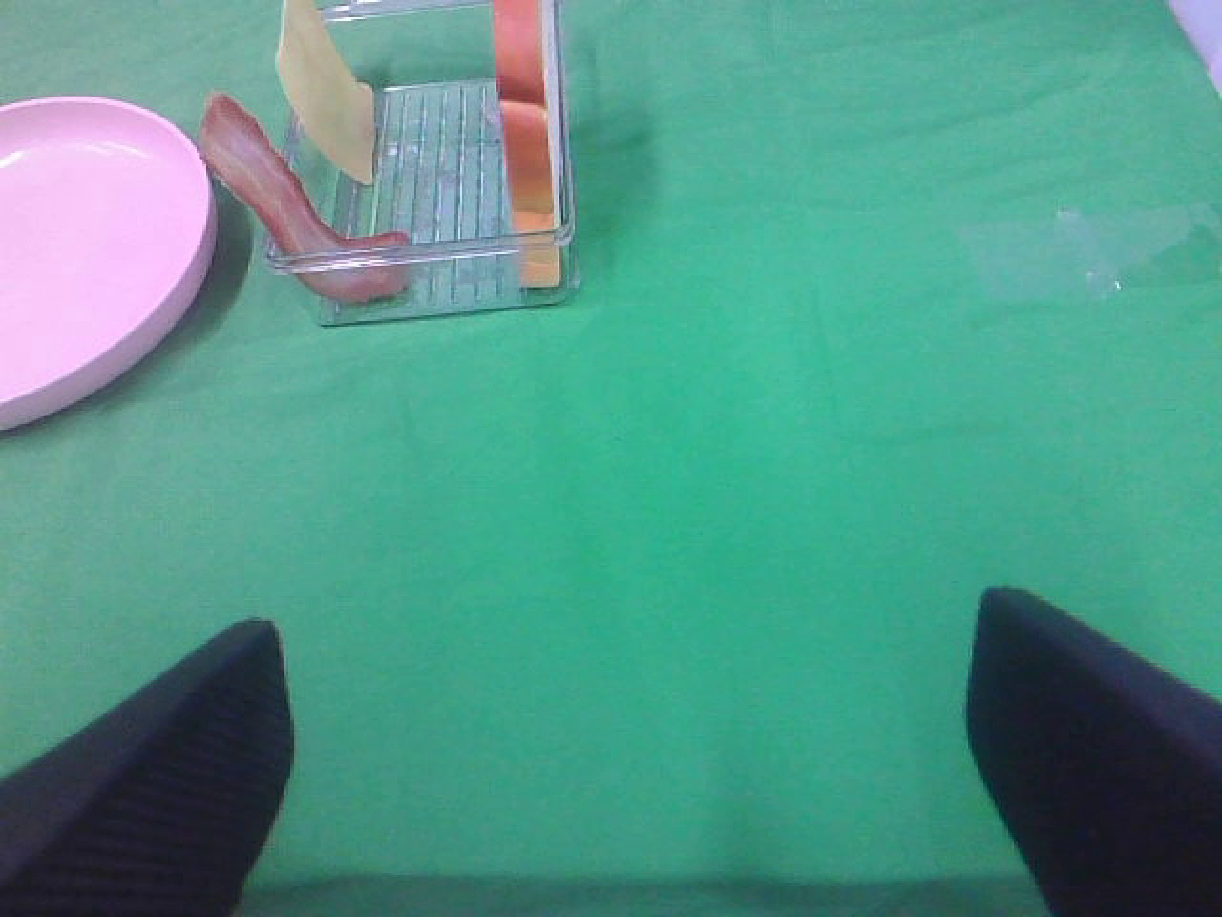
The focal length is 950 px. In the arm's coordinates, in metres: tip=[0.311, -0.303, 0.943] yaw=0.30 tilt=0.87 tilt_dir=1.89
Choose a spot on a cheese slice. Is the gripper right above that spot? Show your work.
Cheese slice: pixel (333, 106)
Going straight down, the gripper lands at: (620, 875)
Error right in the image ≈ -0.141 m
Error up in the image ≈ 0.351 m
Image right, in the arm's axes = (cos(yaw), sin(yaw)) = (cos(0.30), sin(0.30)) = (0.955, 0.296)
Image up, in the arm's axes = (-sin(yaw), cos(yaw)) = (-0.296, 0.955)
Move = error right × image right + error up × image up = -0.141 × (0.955, 0.296) + 0.351 × (-0.296, 0.955) = (-0.239, 0.293) m
New position = tip + move = (0.311, -0.303) + (-0.239, 0.293) = (0.072, -0.010) m
Length of the move = √((-0.239)² + 0.293²) = 0.378 m
Lined up (within 0.02 m)? 0.378 ≥ 0.02, so no
